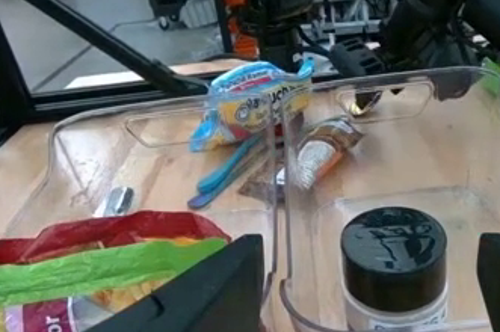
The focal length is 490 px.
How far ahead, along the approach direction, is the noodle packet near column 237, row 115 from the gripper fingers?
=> 39.5 cm.
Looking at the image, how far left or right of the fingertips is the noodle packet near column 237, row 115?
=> 9.8 cm left.
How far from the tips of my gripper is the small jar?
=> 9.7 cm.
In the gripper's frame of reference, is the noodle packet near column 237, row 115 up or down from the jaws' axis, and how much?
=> 7.0 cm down.
